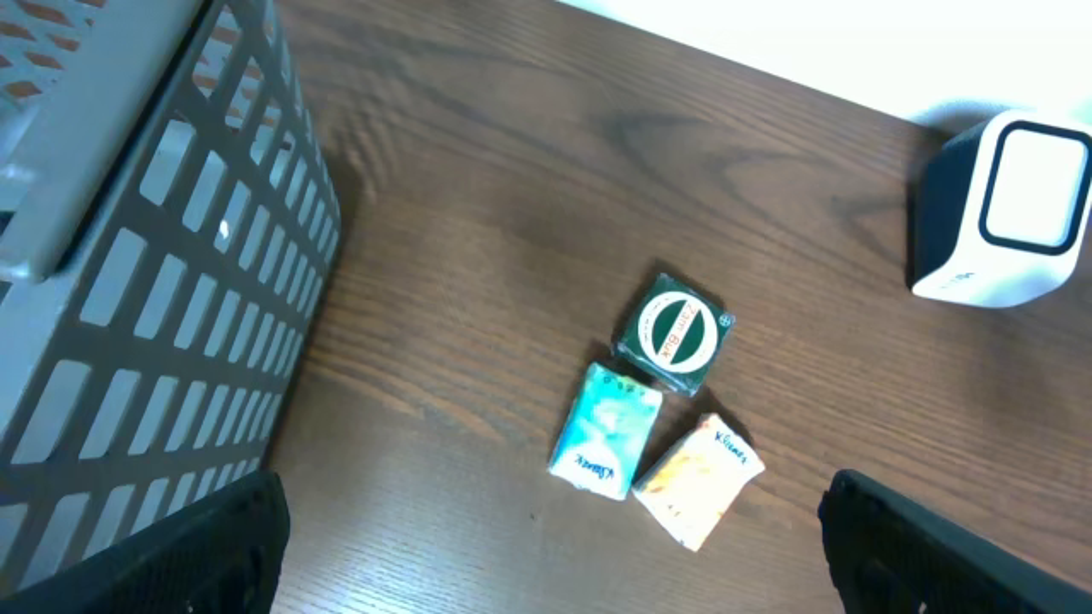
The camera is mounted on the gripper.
Moving the white barcode scanner horizontally to reach the mint packet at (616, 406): right or left?

left

The basket at (173, 212) is the destination. Which way should the mint packet be pushed: left or right?

left

Is the mint packet less than 10 centimeters in width? (yes/no)

Yes.

If the mint packet stays put, does the basket at (173, 212) need a nudge closer to the camera or farther from the camera to meet it?

farther

To get the mint packet to the white barcode scanner, which way does it have to go in the frame: down or up?

up

Answer up or down. In the frame, which way is the basket at (173, 212) from the mint packet?

up

